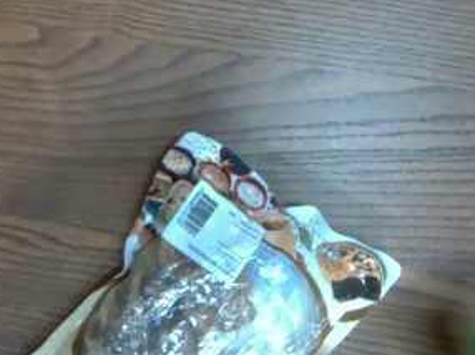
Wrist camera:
I'm wondering whether the white barcode sticker at (210, 231) is less wide than 9 centimetres. Yes.
